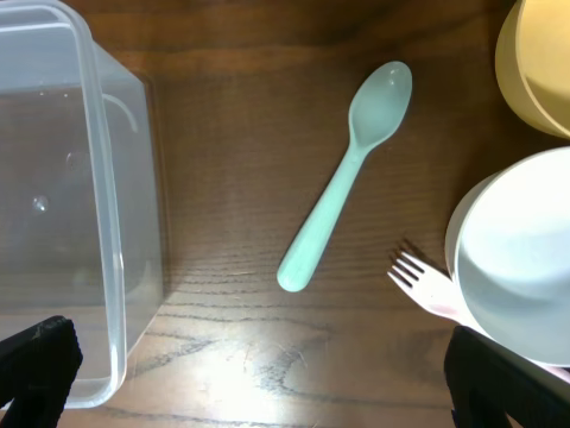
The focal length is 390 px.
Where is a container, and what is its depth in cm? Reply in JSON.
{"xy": [20, 227], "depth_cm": 28.0}
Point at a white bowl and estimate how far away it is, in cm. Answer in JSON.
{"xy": [546, 269], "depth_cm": 24.9}
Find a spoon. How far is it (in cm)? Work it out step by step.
Location: (382, 96)
Edge pixels: (287, 290), (400, 63)
Size in the image = sqrt((400 - 287)**2 + (290 - 63)**2) = 254 px
Actual size ~ 16.2 cm
Distance = focal length * actual size / size in the image = 390 * 16.2 / 254 = 24.9 cm
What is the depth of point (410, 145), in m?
0.250
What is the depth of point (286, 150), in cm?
25.7
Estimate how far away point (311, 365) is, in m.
0.272
